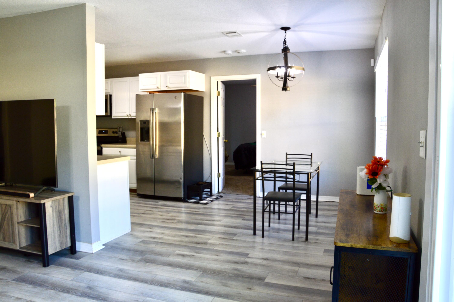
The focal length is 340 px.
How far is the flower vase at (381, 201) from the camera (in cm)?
195.6
